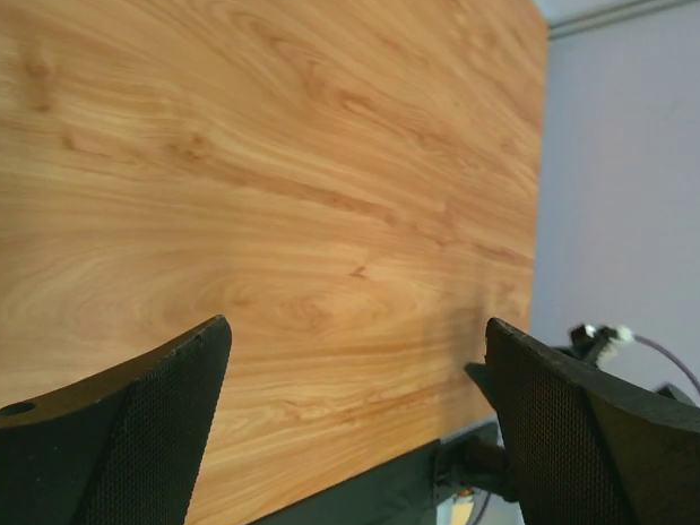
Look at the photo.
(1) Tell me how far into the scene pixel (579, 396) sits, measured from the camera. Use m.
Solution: 0.085 m
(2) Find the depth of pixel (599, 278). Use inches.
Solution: 31.4 in
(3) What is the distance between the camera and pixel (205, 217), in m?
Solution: 0.305 m
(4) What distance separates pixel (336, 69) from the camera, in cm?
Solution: 39.7 cm
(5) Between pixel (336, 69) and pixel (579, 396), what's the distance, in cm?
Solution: 37.5 cm
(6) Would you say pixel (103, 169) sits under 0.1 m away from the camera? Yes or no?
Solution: no
